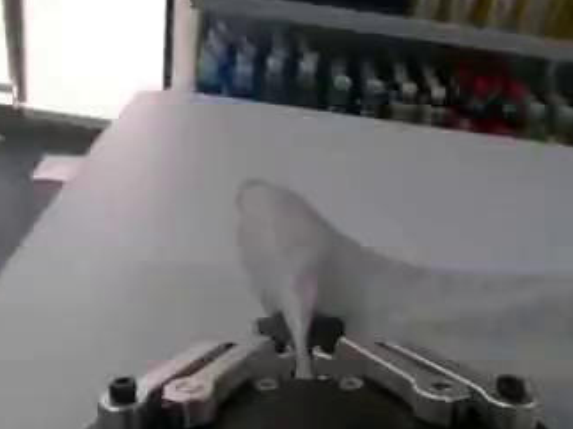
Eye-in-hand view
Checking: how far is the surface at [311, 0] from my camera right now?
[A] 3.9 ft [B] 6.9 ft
[A]

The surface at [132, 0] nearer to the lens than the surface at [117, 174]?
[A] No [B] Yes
[A]

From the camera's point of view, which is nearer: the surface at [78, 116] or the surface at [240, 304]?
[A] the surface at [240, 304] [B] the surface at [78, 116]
[A]

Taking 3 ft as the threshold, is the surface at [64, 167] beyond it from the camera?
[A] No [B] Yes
[B]

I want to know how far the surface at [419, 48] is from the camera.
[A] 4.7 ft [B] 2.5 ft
[A]

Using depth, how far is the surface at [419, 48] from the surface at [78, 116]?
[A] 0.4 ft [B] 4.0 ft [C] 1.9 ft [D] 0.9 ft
[B]

